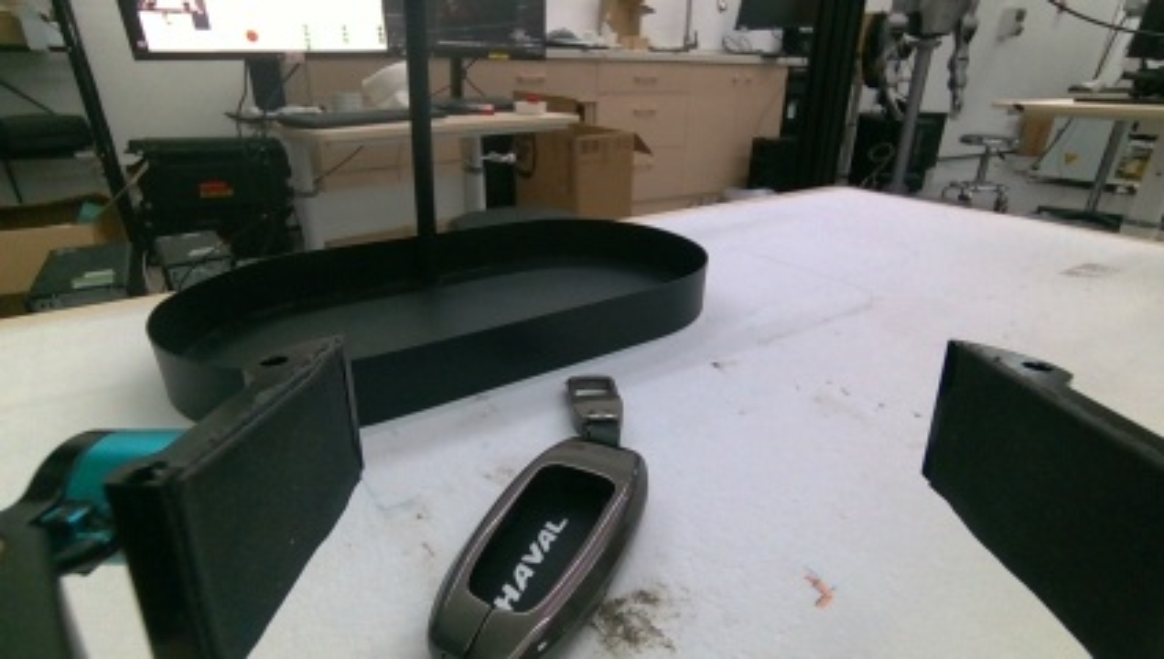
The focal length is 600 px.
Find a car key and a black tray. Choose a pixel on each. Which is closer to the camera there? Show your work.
Car key: pixel (522, 588), depth: about 15.4 cm
Black tray: pixel (468, 308), depth: about 35.5 cm
Compare the depths: 15.4 < 35.5
Answer: car key
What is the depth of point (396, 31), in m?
1.632
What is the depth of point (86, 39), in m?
2.224
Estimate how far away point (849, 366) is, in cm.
29.4
